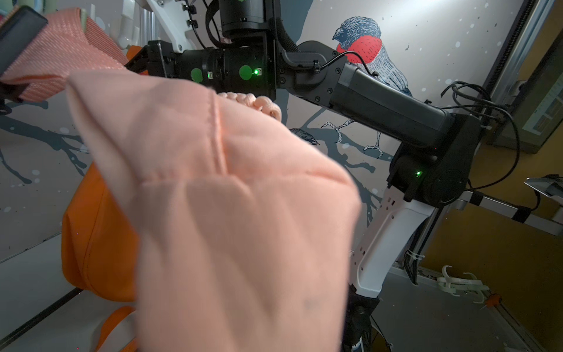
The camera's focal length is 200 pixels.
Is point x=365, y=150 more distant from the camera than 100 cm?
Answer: No
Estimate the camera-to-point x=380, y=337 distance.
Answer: 45.8 cm from the camera.
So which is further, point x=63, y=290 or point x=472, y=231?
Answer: My answer is point x=472, y=231.
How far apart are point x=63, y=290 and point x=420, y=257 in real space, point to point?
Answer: Roughly 94.7 cm.
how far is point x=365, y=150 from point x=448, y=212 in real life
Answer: About 30.9 cm apart.
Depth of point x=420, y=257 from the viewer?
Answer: Its depth is about 65.4 cm.
